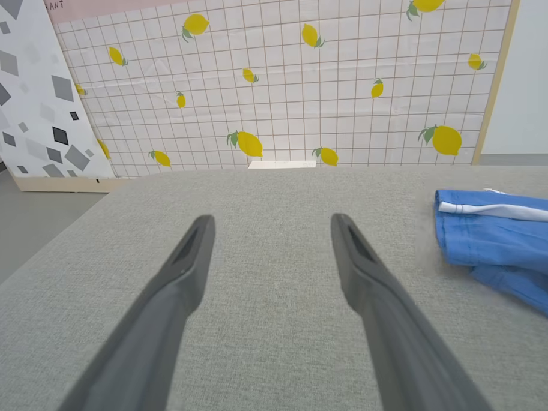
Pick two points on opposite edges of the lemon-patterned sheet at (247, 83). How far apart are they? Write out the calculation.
Real size: about 127.2 cm
Edges: (77, 90), (493, 74)
Size in the image = sqrt((493 - 77)^2 + (90 - 74)^2) = 416 px
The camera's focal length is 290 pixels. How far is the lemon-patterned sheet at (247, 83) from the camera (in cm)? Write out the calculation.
Depth = focal length * real size / size in the image = 290 * 127.2 / 416 = 88.7 cm
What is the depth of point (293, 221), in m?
0.319
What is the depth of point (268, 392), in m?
0.181
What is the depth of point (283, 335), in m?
0.210
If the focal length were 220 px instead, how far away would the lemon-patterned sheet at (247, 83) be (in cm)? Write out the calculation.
Depth = focal length * real size / size in the image = 220 * 127.2 / 416 = 67.3 cm
